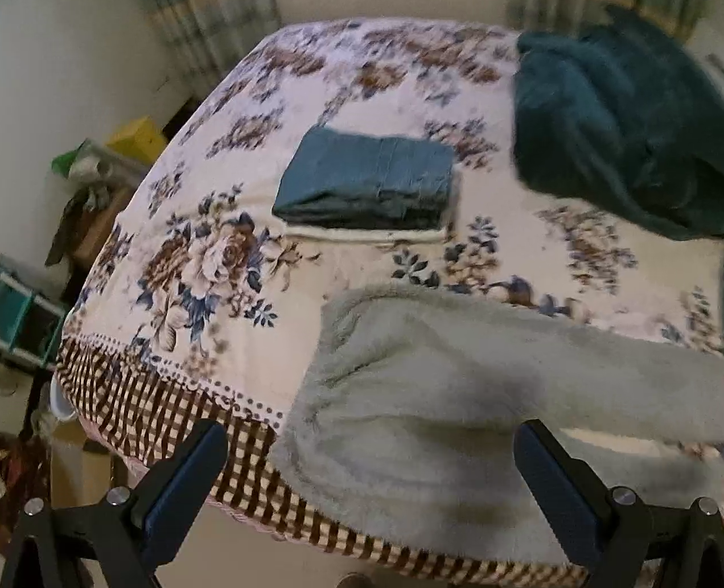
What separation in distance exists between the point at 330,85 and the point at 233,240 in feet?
2.015

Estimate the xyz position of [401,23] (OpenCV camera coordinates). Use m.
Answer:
(0.159, -1.168, 1.157)

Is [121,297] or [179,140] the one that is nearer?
[121,297]

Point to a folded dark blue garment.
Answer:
[366, 178]

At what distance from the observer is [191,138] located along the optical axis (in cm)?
85.4

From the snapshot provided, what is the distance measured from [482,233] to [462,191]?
4.18 inches

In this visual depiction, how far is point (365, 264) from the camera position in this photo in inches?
21.92

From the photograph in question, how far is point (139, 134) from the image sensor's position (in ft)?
4.527

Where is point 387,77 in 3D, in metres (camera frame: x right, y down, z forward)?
(0.072, -0.657, 0.909)

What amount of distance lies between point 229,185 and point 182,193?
0.422ft

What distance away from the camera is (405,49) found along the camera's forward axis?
100.1 centimetres

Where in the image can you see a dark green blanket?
[634,121]

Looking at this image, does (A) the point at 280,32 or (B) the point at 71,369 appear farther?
(A) the point at 280,32

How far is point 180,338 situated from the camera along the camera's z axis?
56.4 centimetres

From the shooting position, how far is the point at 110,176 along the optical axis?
4.151ft

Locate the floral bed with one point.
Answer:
(207, 252)

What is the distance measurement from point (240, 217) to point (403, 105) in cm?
50.9

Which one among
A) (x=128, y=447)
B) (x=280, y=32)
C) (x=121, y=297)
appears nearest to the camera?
(x=128, y=447)

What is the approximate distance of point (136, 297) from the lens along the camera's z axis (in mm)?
614

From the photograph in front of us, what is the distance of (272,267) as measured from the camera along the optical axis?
59.4 centimetres
